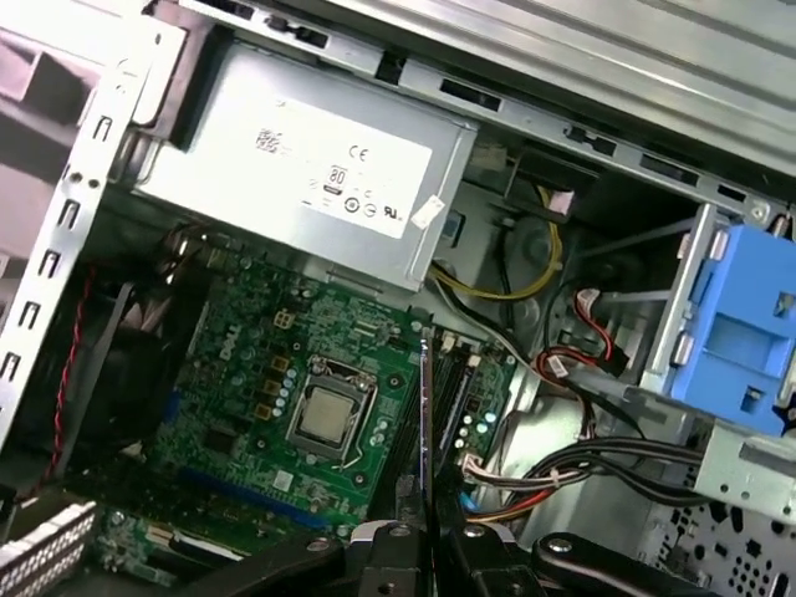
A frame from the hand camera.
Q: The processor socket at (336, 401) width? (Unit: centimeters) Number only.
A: 4.9
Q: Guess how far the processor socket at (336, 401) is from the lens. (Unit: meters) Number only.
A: 0.350
